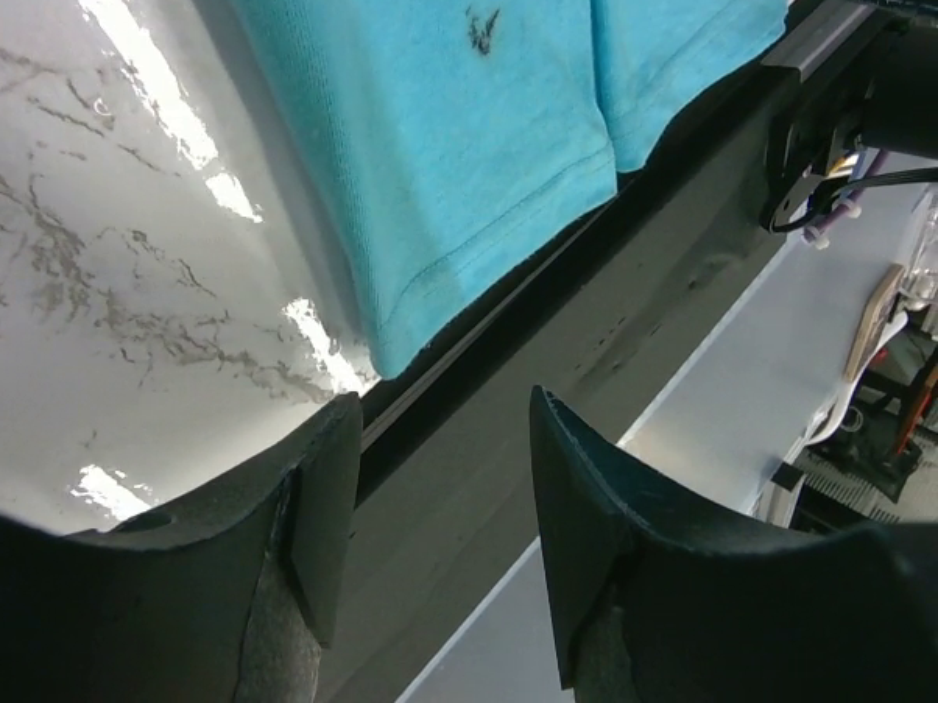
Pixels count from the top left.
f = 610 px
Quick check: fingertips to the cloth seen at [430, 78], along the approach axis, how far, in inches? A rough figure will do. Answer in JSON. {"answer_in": 2}
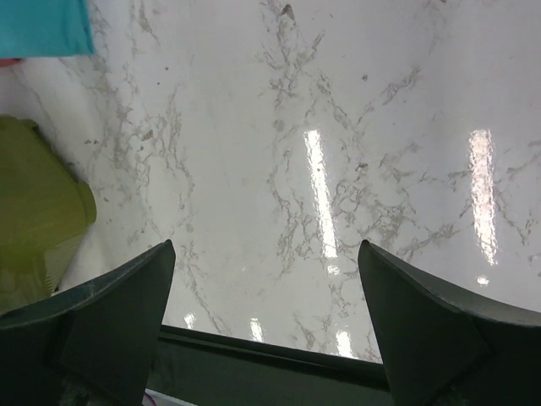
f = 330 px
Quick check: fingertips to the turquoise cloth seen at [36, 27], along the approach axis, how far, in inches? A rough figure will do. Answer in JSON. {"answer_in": 13}
